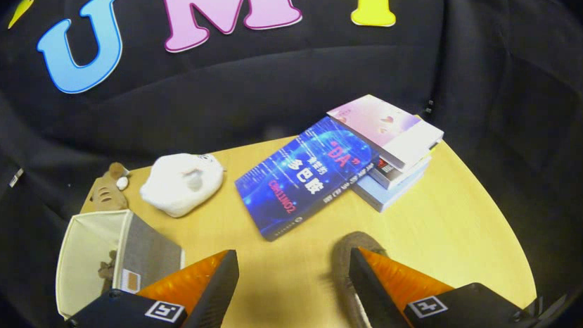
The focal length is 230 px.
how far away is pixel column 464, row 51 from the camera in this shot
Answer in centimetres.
Around 56.8 centimetres.

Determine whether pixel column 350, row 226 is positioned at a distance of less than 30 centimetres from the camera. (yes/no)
No.

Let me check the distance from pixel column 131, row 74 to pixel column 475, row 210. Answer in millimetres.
Around 925 millimetres.

